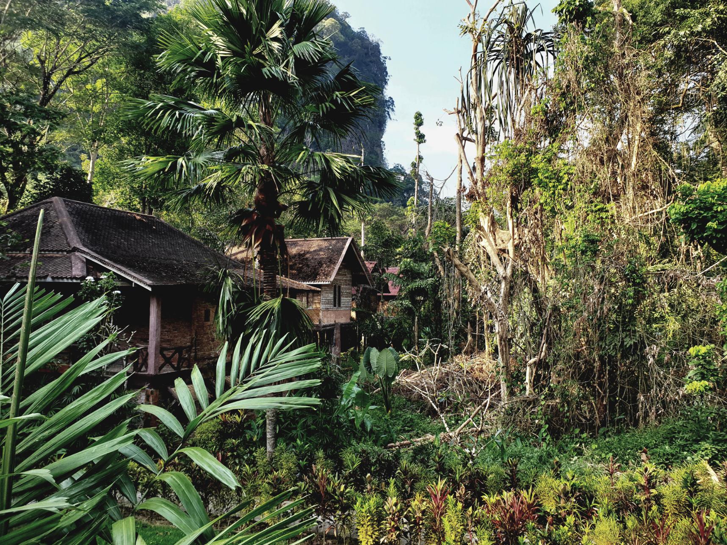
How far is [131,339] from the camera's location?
37.7 ft

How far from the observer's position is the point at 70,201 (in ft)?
38.3

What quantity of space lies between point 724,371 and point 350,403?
247 inches

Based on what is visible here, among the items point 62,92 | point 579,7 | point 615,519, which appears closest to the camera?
point 615,519

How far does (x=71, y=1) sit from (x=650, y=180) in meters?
20.5

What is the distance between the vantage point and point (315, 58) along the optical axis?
19.6ft

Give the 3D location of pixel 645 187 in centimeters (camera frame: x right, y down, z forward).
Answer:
(670, -203, 959)

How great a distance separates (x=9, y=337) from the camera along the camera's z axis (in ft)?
5.43

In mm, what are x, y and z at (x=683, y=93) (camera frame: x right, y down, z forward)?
(8165, -4575, 10308)

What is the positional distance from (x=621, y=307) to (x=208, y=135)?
7448 mm

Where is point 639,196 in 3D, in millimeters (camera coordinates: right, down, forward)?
(6333, -1747, 9286)

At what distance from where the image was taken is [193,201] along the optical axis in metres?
6.92

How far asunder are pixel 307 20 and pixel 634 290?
7.08m

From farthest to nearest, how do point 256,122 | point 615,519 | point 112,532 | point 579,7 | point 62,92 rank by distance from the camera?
point 62,92, point 579,7, point 256,122, point 615,519, point 112,532

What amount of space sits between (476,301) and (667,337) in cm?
476

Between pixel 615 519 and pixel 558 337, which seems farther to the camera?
pixel 558 337

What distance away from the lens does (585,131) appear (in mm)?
9778

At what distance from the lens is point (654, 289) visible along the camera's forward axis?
6990 mm

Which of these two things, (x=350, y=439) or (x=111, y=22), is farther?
(x=111, y=22)

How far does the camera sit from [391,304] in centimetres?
1991

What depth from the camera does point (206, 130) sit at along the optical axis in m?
6.01

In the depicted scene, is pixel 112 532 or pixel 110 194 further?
pixel 110 194

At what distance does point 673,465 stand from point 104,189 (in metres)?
24.5
